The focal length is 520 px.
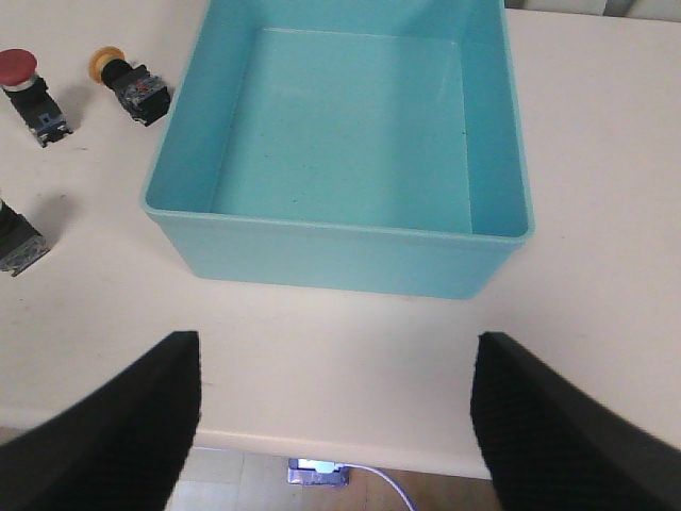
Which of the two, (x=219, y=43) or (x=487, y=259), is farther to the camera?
(x=219, y=43)

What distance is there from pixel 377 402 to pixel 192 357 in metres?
0.279

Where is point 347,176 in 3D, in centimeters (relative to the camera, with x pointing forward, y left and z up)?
(45.4, -0.9, 5.8)

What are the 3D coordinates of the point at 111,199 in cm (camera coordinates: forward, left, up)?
(43.7, 18.7, 3.6)

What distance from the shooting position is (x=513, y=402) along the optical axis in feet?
0.313

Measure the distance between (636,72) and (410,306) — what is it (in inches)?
14.24

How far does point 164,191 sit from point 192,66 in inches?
3.99

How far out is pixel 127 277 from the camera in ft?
1.326

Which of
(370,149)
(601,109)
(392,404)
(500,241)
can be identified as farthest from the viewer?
(601,109)

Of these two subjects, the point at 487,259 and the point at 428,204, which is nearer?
the point at 487,259

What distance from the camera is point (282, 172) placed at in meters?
0.454

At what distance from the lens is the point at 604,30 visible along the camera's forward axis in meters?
0.571

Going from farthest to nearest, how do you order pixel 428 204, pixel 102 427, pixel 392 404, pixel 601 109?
pixel 601 109, pixel 428 204, pixel 392 404, pixel 102 427

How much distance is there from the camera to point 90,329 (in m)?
0.382

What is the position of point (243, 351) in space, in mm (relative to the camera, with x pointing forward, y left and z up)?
(380, 68, -79)

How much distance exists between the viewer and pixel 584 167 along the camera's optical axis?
47.7 centimetres

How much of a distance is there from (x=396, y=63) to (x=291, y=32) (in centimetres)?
11.5

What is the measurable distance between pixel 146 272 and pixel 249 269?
0.286ft

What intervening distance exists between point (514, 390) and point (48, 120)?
46.5cm

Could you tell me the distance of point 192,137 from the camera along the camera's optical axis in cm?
39.2

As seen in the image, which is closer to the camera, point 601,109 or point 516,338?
point 516,338

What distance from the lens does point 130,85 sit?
461mm

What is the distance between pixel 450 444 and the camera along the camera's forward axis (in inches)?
13.95
